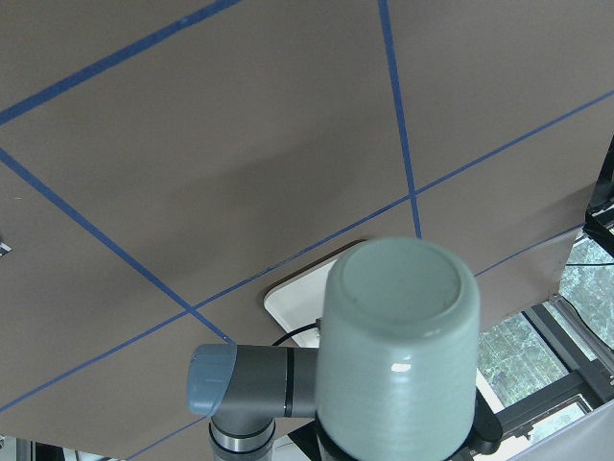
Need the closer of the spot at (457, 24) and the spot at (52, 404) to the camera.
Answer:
The spot at (457, 24) is nearer.
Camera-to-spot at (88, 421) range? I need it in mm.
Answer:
Somewhere near 843 mm.
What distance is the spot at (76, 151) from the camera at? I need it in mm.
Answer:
About 445 mm.
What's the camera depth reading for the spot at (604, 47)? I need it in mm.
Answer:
About 623 mm.
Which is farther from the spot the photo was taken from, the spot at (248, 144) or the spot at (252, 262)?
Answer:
The spot at (252, 262).
